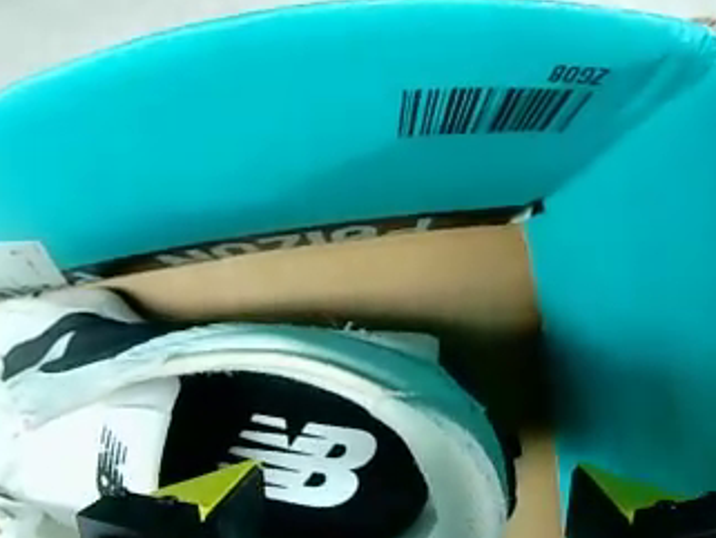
### So how far away from us is the surface at (130, 106) in this picture?
A) 8 centimeters B) 29 centimeters C) 15 centimeters D) 55 centimeters
A

### What's the range from the camera to the surface at (264, 130)?
A) 16 centimeters B) 10 centimeters
B

### Along the viewing direction, how far away is the surface at (190, 135)?
A) 10 centimeters B) 17 centimeters
A

### How far away does the surface at (76, 202) sit from the point where this was shot?
A) 22 centimeters B) 11 centimeters C) 3 centimeters D) 6 centimeters
B

### Tell me the distance between the camera and the surface at (407, 373).
A) 12 centimeters B) 23 centimeters
A

### How far from the camera would you say the surface at (683, 340) is?
A) 5 centimeters B) 17 centimeters C) 9 centimeters D) 30 centimeters
C

### Report the point-to-point distance between the surface at (130, 106) and the surface at (300, 30).
A) 7 centimeters B) 13 centimeters C) 4 centimeters D) 25 centimeters
C

